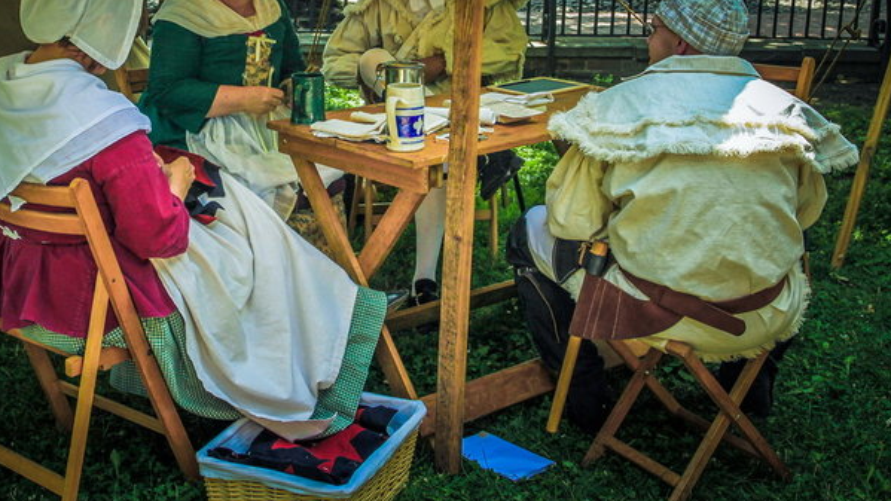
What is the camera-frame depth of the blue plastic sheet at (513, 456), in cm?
307.0
